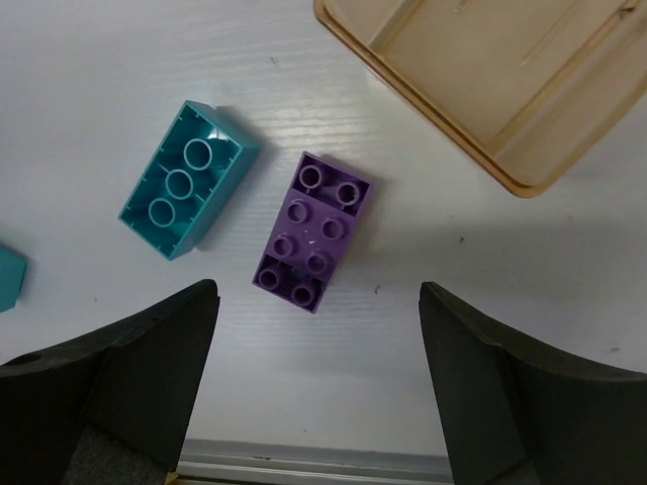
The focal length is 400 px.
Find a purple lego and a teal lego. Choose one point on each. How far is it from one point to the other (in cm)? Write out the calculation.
Purple lego: pixel (314, 232), depth: about 16.6 cm
Teal lego: pixel (189, 179), depth: about 16.8 cm
Difference in the image plane: about 5.8 cm
Depth difference = 16.8 - 16.6 = 0.2 cm
Distance = sqrt(difference in the image plane^2 + depth difference^2) = sqrt(5.8^2 + 0.2^2) = 5.8 cm
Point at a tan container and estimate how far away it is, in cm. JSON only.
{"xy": [485, 71], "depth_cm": 15.6}
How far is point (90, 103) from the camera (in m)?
0.193
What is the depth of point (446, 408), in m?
0.114
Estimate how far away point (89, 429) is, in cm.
7.3
